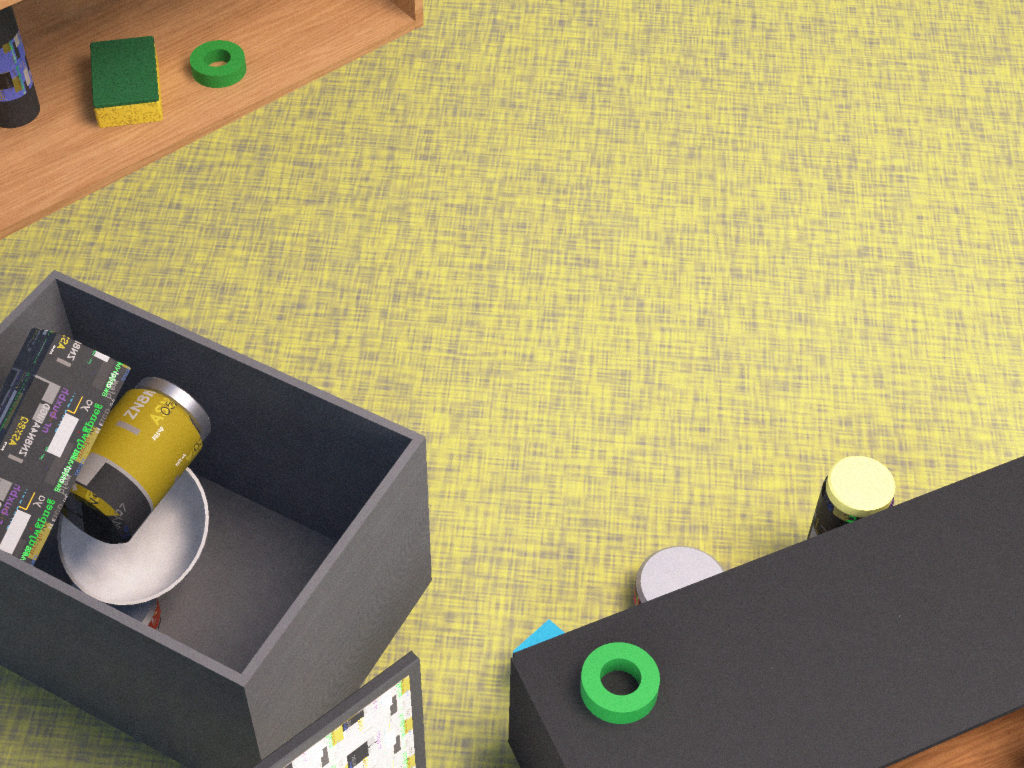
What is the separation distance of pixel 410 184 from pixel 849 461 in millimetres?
650

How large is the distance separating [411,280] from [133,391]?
423 millimetres

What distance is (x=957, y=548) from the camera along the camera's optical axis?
1330 millimetres

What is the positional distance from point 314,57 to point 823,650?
1011 millimetres

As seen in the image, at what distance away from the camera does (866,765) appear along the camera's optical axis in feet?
3.96

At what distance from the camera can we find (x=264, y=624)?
1.44 meters

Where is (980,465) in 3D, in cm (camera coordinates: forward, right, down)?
(156.5, 45.9, 8.0)

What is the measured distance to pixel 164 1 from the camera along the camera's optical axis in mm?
1980

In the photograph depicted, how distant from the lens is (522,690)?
4.119 ft

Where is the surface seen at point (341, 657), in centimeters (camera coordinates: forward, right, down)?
(132.6, -14.2, 22.7)

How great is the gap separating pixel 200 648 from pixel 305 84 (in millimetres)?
765

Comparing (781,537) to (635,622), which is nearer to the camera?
(635,622)

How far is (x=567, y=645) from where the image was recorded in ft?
4.16

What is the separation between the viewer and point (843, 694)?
1243mm

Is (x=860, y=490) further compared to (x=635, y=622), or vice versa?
(x=860, y=490)

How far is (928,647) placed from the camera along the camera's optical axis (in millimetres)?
1270

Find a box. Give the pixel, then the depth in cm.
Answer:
(48,432), 125.3 cm

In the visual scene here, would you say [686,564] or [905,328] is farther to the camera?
[905,328]
